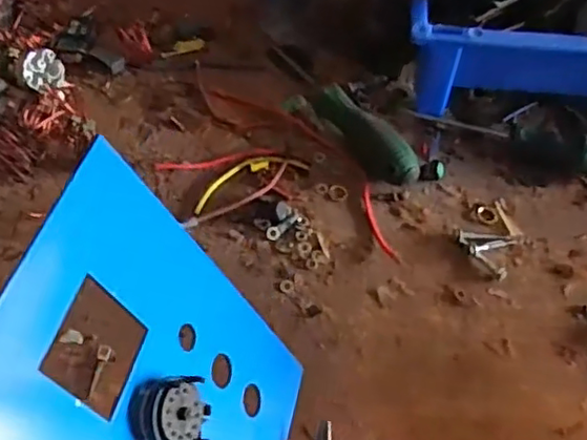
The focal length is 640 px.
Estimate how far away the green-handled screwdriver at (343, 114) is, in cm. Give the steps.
Edge pixels: (282, 45), (410, 184)
Actual size across the view ≈ 15.2 cm
Size in pixels = √((410 − 282)² + (184 − 45)²) = 189 px
Depth = focal length × actual size ÷ size in pixels = 640 × 15.2 ÷ 189 = 51.5 cm
